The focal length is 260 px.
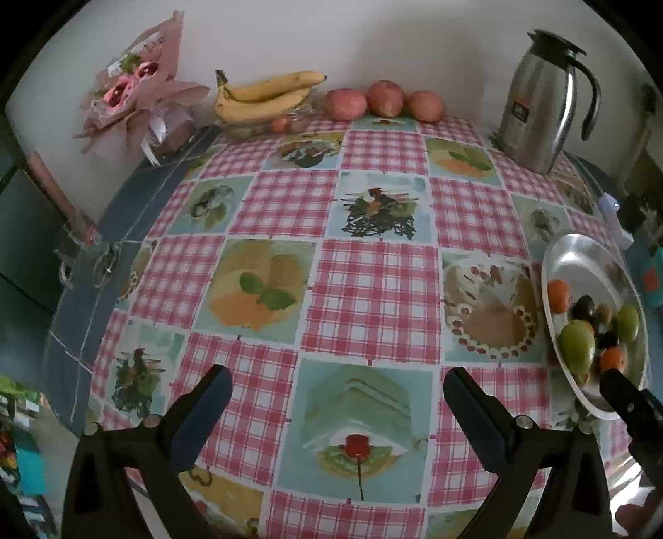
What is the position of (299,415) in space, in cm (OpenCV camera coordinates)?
(-2.9, 10.0, 18.7)

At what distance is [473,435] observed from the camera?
7.2cm

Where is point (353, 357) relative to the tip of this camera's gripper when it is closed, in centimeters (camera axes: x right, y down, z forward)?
(1.5, 2.0, 7.8)

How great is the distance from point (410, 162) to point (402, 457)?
1.161 feet

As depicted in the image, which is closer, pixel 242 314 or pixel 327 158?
pixel 242 314

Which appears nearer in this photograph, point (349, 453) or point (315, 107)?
point (349, 453)

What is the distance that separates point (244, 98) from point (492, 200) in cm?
45.5

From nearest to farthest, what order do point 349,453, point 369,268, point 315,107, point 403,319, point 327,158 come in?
point 349,453
point 403,319
point 369,268
point 327,158
point 315,107

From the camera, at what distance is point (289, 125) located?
1.241ft

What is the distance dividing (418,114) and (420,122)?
0.064 ft

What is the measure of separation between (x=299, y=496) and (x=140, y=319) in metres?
0.266

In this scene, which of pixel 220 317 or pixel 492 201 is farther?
pixel 492 201

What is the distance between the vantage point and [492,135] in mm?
366

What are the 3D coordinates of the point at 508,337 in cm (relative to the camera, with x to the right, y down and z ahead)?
(16.5, 4.3, 20.0)

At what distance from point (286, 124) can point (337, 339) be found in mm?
386

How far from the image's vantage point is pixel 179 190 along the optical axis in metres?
0.357

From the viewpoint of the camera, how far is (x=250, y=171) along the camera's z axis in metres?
0.345

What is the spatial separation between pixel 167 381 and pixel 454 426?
0.891ft

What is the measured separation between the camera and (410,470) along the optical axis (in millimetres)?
156

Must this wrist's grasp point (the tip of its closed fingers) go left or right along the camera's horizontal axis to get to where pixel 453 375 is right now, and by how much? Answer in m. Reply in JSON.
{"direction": "right", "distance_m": 0.048}

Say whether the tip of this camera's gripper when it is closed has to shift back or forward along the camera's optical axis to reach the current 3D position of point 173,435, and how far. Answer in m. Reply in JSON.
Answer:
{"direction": "back", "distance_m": 0.075}

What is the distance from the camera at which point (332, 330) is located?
0.728 feet

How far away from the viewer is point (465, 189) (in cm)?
29.0

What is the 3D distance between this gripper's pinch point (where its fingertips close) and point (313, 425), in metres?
0.090

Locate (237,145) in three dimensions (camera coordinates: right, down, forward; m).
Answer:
(-0.186, -0.275, 0.397)

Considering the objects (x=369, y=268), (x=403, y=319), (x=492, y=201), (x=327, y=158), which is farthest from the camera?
(x=327, y=158)

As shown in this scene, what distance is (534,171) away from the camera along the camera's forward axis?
0.310 m
